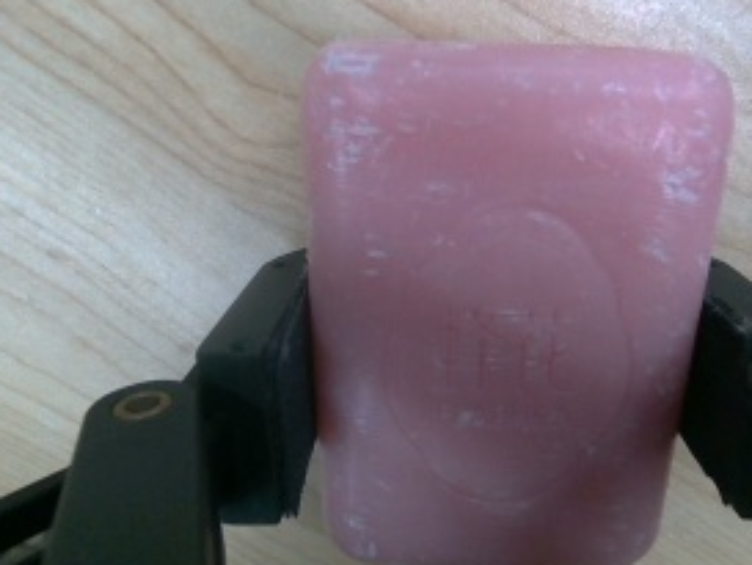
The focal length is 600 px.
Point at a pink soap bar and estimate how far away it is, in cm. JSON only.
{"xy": [516, 163], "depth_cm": 6.6}
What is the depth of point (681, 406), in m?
0.082
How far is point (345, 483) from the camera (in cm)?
8.1
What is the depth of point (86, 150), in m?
0.094
